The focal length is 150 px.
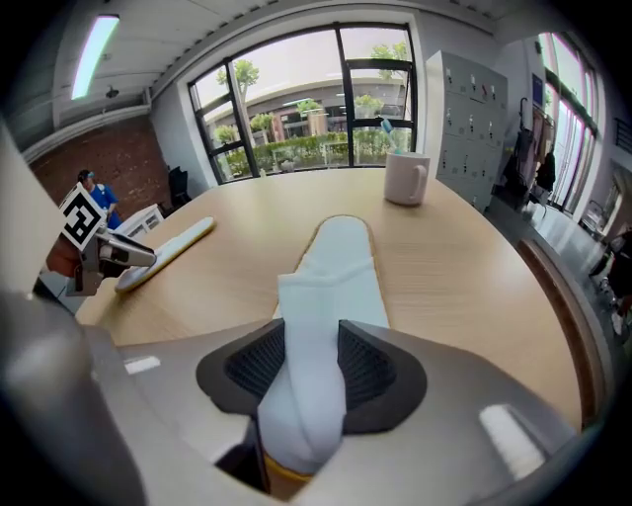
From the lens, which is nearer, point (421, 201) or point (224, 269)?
point (224, 269)

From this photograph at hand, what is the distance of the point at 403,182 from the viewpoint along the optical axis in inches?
8.86

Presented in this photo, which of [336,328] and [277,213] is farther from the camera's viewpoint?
[277,213]

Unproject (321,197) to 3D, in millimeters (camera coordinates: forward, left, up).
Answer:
(323, -15, 112)

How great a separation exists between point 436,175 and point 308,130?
1.77 m

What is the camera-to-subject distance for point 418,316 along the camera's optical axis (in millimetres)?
105

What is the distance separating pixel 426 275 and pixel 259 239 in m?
0.23

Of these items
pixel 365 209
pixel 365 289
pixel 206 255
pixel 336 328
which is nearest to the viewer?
pixel 336 328

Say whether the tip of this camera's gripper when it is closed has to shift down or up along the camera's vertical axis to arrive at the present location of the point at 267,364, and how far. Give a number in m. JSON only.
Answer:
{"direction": "down", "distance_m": 0.028}

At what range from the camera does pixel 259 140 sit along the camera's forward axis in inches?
78.97

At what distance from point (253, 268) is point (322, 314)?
105 mm

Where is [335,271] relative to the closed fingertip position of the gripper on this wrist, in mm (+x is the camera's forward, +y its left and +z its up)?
(40, -28, 29)

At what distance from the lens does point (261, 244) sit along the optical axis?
214 mm

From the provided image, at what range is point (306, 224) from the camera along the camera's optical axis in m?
0.24

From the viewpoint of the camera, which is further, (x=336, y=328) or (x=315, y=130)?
(x=315, y=130)

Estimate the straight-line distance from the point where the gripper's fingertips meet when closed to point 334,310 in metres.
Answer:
0.03

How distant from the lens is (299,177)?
493 millimetres

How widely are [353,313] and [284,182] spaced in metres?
0.47

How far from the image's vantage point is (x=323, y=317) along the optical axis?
0.392 ft

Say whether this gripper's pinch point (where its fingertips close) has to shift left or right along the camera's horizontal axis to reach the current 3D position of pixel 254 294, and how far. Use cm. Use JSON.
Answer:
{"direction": "left", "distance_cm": 5.6}

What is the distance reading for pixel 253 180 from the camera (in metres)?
0.59

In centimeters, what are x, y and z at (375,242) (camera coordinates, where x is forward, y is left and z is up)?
(18.4, -7.9, 0.6)

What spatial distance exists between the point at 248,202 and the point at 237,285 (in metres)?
0.29

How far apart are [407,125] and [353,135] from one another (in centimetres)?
77.2

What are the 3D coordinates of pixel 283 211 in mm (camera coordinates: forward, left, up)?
(290, 61, 70)

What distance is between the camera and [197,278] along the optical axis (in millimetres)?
174

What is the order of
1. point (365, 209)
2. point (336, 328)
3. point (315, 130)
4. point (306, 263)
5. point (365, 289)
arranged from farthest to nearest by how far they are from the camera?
point (315, 130) → point (365, 209) → point (306, 263) → point (365, 289) → point (336, 328)
